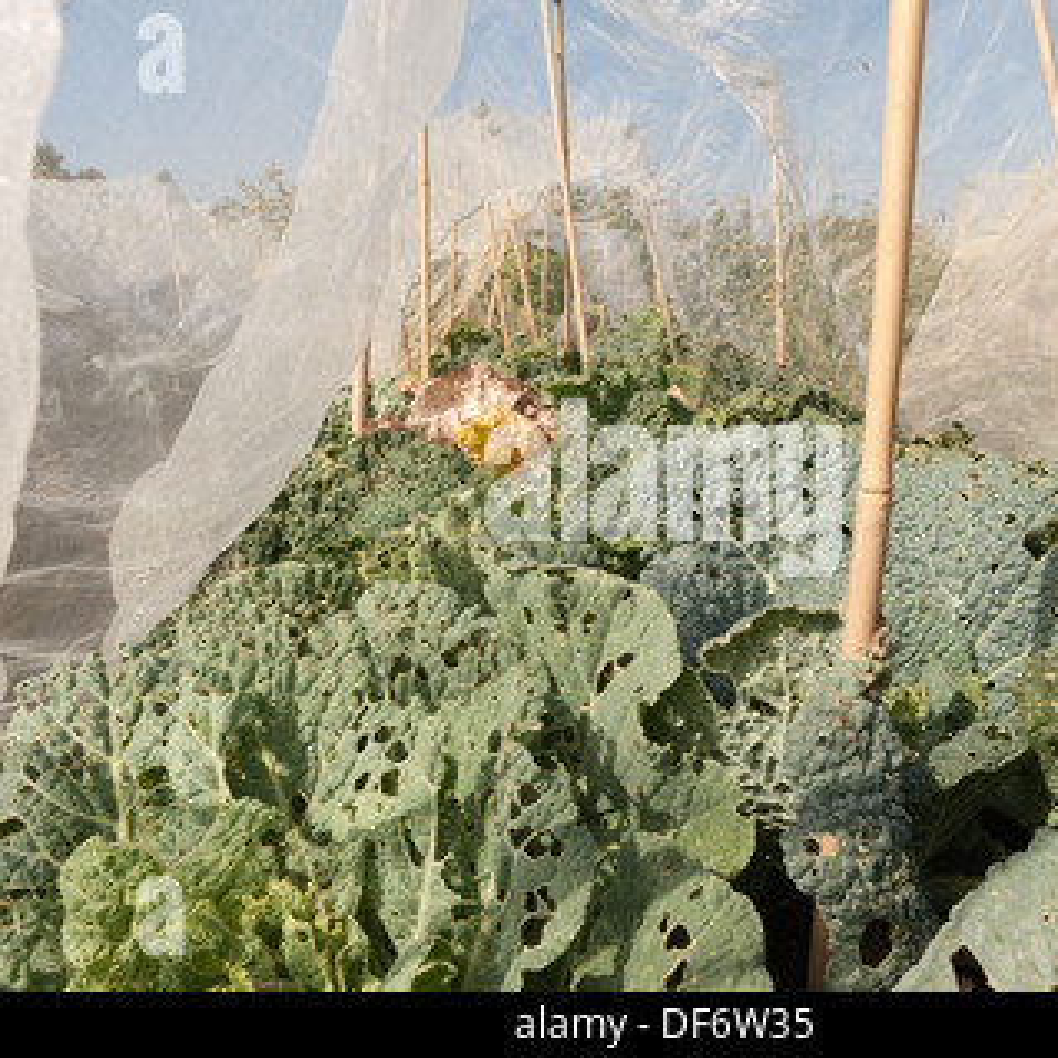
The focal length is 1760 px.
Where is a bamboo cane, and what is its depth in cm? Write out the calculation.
Pixel: (426, 266)
Edges: (426, 127), (426, 379)
Apparent span = 379 - 127 = 252 px
True span ≈ 45.0 cm
Depth = focal length × true span / apparent span = 1760 × 45.0 / 252 = 314.3 cm
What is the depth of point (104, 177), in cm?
178.4
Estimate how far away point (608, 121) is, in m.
3.72
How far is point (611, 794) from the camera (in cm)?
131.5
